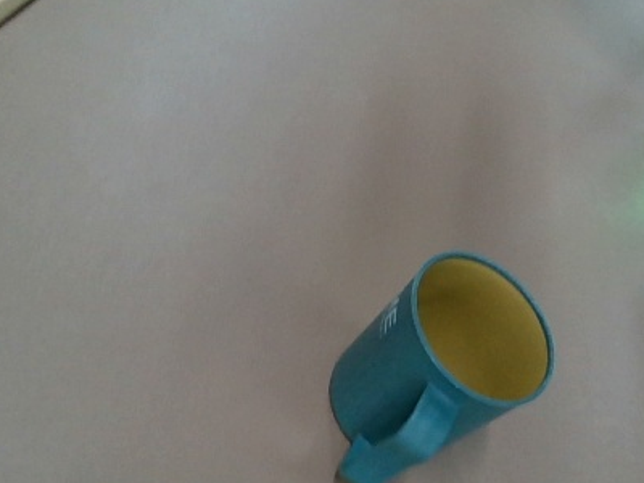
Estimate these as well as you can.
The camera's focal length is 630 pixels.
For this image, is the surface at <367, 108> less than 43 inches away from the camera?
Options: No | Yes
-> Yes
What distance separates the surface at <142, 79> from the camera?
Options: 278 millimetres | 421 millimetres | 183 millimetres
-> 421 millimetres
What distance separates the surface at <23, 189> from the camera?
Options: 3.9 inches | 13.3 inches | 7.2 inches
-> 13.3 inches
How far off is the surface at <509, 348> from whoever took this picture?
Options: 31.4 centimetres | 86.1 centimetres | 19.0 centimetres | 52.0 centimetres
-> 31.4 centimetres
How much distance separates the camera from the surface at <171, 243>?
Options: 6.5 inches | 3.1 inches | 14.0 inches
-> 14.0 inches
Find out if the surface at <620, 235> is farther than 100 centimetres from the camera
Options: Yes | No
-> No
